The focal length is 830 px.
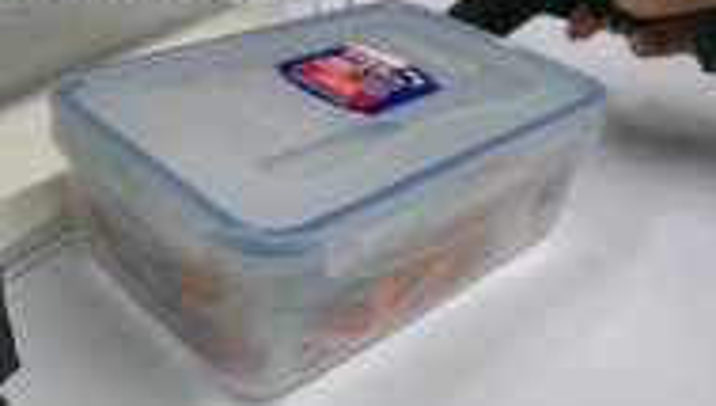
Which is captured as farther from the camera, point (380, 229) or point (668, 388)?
point (668, 388)

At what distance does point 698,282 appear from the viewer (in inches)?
13.63

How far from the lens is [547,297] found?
1.065 feet

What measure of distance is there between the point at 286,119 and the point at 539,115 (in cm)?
9.3

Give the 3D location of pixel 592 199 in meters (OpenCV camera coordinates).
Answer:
(0.110, -0.002, 0.393)

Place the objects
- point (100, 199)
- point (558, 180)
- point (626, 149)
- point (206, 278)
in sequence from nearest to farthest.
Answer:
1. point (206, 278)
2. point (100, 199)
3. point (558, 180)
4. point (626, 149)

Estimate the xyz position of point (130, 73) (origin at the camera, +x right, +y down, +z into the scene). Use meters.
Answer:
(-0.083, -0.047, 0.296)

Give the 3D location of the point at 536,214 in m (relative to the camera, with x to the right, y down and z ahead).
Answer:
(0.071, 0.004, 0.334)

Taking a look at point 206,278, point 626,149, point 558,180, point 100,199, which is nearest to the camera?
point 206,278

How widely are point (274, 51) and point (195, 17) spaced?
7.23 inches

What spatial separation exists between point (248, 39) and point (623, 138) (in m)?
0.23

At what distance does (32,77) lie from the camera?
1.324ft

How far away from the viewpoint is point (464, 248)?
299 mm

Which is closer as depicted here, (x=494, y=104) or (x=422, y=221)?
(x=422, y=221)

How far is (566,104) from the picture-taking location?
31.2 cm

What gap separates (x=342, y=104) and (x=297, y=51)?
0.04m

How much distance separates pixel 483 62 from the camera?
0.34 m

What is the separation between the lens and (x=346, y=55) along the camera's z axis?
33.4 cm

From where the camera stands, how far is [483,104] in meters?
0.31

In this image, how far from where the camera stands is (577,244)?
0.36m

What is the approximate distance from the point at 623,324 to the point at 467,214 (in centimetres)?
8.4

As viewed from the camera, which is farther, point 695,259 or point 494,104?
point 695,259

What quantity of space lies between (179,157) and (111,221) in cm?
4.2
